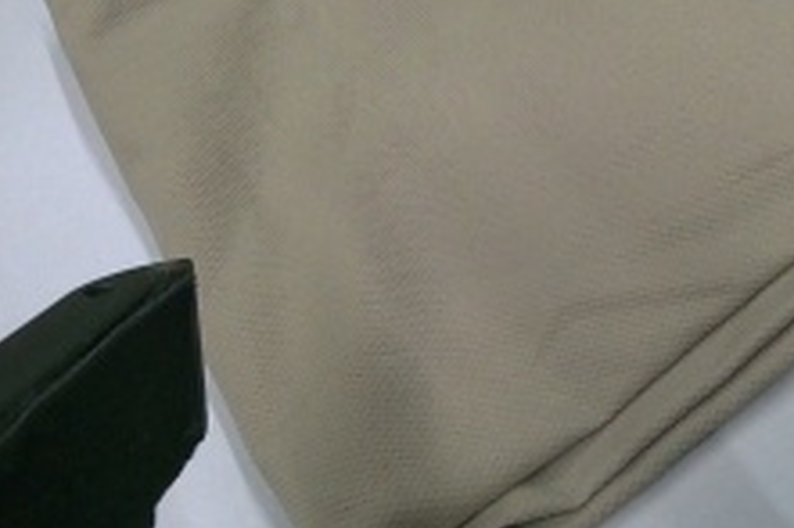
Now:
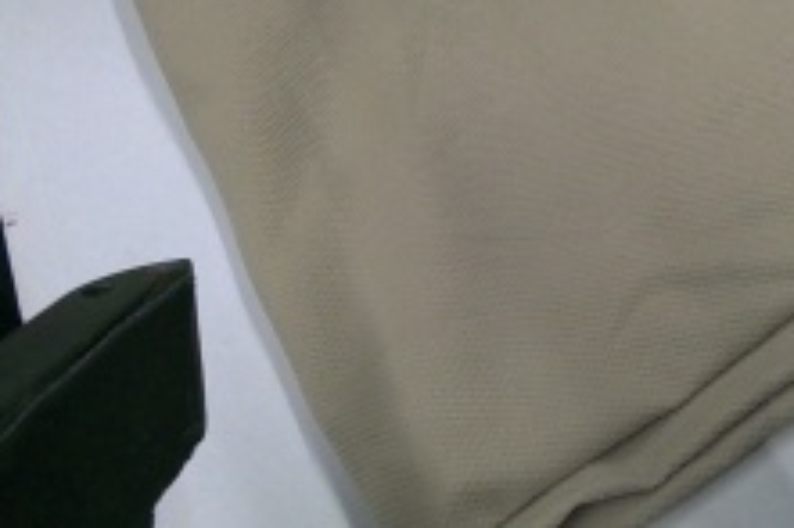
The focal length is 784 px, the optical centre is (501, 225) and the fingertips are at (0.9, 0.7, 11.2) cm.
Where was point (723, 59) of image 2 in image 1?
[635, 94]
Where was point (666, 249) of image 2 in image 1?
[584, 278]
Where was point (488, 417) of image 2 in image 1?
[416, 448]
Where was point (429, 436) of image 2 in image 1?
[358, 470]
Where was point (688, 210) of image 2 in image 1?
[604, 239]
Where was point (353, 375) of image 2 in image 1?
[287, 415]
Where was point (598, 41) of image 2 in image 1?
[517, 83]
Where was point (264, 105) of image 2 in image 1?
[199, 161]
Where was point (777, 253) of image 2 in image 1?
[690, 274]
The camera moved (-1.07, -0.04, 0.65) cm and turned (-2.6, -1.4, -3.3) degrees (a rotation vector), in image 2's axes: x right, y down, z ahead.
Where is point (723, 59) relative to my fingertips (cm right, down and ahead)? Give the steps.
Same point in image 1: (635, 94)
Lens distortion: small
With the camera's turn undone = (635, 94) rotated by (2.6, 1.4, 3.3) degrees = (664, 65)
Disparity in x = 664 − 723 = -59 px
Pixels from centre = 664 − 501 = 163 px
Depth = (focal length × move right − pixels from centre × move ahead) ÷ disparity = (784 × (-1.07) − 163 × 0.65) ÷ (-59) = (-838.88 − 105.95) ÷ (-59) = -944.83 ÷ (-59) = 16.0 cm
Right of the camera = (x − centre x) × depth ÷ focal length = (723 − 501) × 16.0 ÷ 784 = 4.5 cm
Down from the camera = (y − centre y) × depth ÷ focal length = (59 − 225) × 16.0 ÷ 784 = -3.4 cm
Offset = (right, down, depth) − fingertips = (4.5, -3.4, 16.0) − (0.9, 0.7, 11.2) = (3.6, -4.1, 4.8) cm
If I closed now, would that point be between the fingertips? no
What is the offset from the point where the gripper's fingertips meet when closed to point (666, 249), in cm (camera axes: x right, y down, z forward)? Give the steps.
Same point in image 1: (584, 278)
Lens distortion: small
With the camera's turn undone = (584, 278) rotated by (2.6, 1.4, 3.3) degrees = (601, 248)
Disparity in x = 601 − 666 = -65 px
Pixels from centre = 601 − 501 = 100 px
Depth = (focal length × move right − pixels from centre × move ahead) ÷ disparity = (784 × (-1.07) − 100 × 0.65) ÷ (-65) = (-838.88 − 65) ÷ (-65) = -903.88 ÷ (-65) = 13.9 cm
Right of the camera = (x − centre x) × depth ÷ focal length = (666 − 501) × 13.9 ÷ 784 = 2.9 cm
Down from the camera = (y − centre y) × depth ÷ focal length = (249 − 225) × 13.9 ÷ 784 = 0.4 cm
Offset = (right, down, depth) − fingertips = (2.9, 0.4, 13.9) − (0.9, 0.7, 11.2) = (2.0, -0.3, 2.7) cm
If I closed now, would that point be between the fingertips? no
